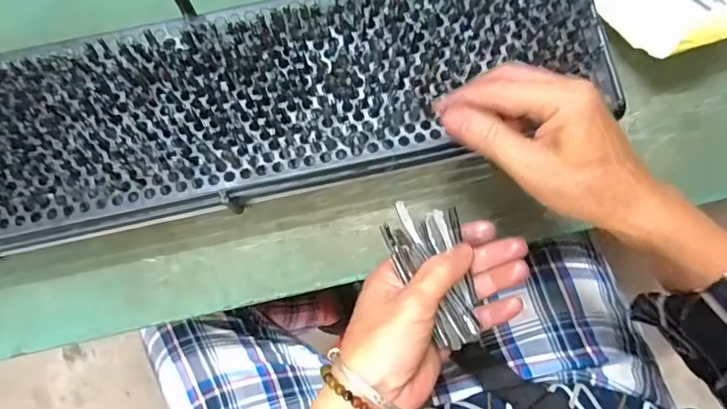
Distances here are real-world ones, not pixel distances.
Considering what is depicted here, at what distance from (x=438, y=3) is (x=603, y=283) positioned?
294 mm

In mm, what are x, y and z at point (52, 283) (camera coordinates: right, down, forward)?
(-263, 67, 433)

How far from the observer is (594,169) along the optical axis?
27.6 centimetres

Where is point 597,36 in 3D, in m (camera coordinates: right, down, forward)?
(0.174, -0.125, 0.381)

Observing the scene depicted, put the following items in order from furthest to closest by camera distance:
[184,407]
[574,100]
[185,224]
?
1. [184,407]
2. [185,224]
3. [574,100]

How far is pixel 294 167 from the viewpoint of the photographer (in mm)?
375

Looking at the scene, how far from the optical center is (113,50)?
1.258ft

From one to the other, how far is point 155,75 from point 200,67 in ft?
0.111

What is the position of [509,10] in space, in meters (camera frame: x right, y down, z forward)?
(0.111, -0.148, 0.389)

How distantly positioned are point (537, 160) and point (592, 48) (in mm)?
150

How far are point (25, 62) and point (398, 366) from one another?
1.126 feet

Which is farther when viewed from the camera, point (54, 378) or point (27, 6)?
point (54, 378)

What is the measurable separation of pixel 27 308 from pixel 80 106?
0.595ft

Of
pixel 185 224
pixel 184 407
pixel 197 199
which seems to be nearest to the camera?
pixel 197 199

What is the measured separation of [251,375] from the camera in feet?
1.592

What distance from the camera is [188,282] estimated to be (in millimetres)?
422

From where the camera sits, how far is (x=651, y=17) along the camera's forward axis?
0.430m

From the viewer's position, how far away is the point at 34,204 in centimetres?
37.0

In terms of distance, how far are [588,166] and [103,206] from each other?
32.4 centimetres

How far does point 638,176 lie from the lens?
28.1 cm

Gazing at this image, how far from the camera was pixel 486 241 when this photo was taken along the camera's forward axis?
0.334 metres

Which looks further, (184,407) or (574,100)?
(184,407)

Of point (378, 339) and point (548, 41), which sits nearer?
point (378, 339)
